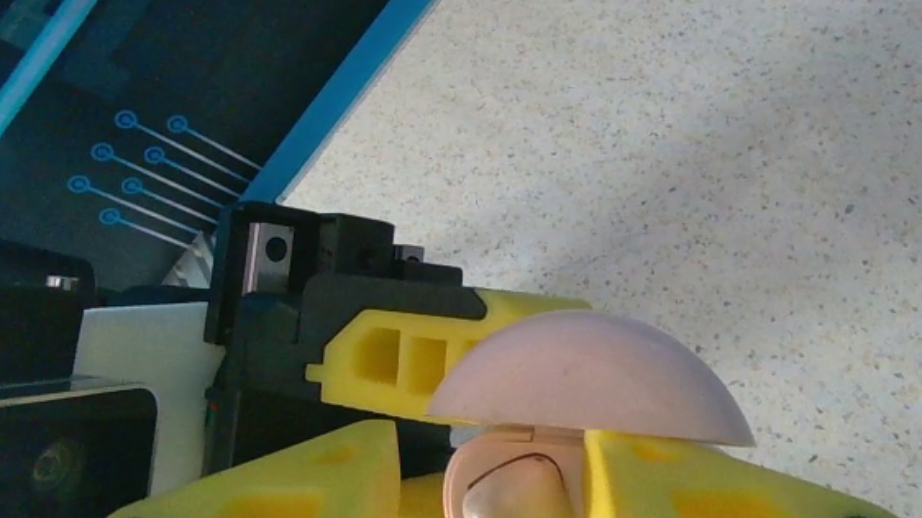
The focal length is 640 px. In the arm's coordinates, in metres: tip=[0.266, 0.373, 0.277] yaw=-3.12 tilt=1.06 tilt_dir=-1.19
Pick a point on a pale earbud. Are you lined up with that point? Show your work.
Pale earbud: at (515, 508)
Spot straight below the gripper: (519, 458)
Offset right in the image ≈ -0.002 m
Offset up in the image ≈ -0.007 m
Image right, in the arm's axes = (cos(yaw), sin(yaw)) = (cos(-3.12), sin(-3.12)) = (-1.000, -0.022)
Image up, in the arm's axes = (-sin(yaw), cos(yaw)) = (0.022, -1.000)
Move = offset right × image right + offset up × image up = -0.002 × (-1.000, -0.022) + (-0.007) × (0.022, -1.000) = (0.002, 0.007) m
New position = tip + move = (0.266, 0.373) + (0.002, 0.007) = (0.268, 0.380) m
Distance to move = √(0.002² + 0.007²) = 0.007 m
Lined up (within 0.02 m)? 0.007 < 0.02, so yes
